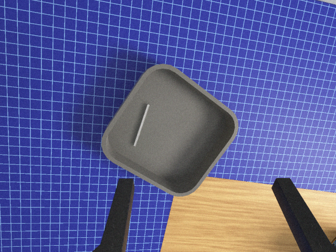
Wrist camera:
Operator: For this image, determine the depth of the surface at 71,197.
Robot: 24.5cm
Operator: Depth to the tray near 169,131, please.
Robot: 24.4cm
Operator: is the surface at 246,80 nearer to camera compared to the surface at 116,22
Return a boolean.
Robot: False
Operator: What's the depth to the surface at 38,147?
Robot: 22.5cm
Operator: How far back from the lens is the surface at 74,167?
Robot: 23.7cm
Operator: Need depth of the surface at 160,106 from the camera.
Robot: 23.5cm
